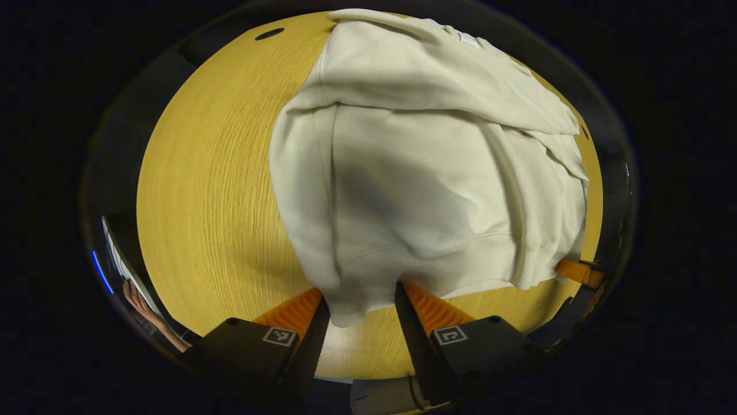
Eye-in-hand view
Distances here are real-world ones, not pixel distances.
### I'm wondering how far pixel (463, 248) is from pixel (401, 175).
7.6 centimetres

### Estimate the distance between the camera and pixel (463, 248).
12.1 centimetres

### How far does pixel (401, 175) lie from the point of view of this shot?
11.4 centimetres

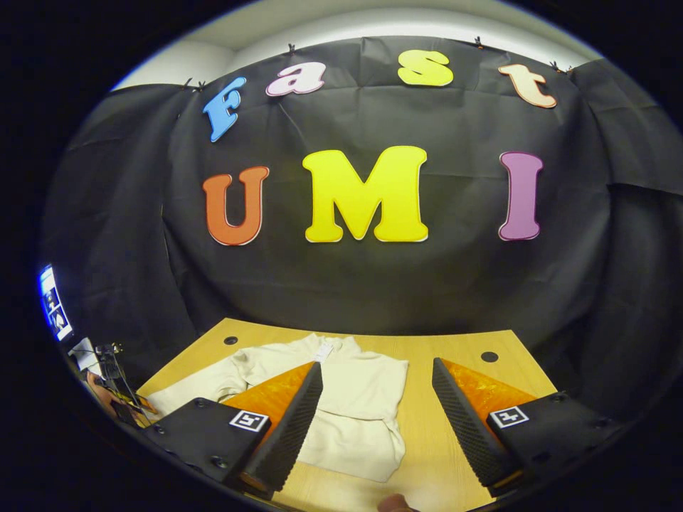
### I'm wondering how far pixel (282, 253) is from pixel (398, 193).
43.5 centimetres

### Estimate the distance between the camera and pixel (297, 232).
72.7 centimetres

### How far does pixel (237, 336) lie from the point of view of this shot?
75.4 centimetres

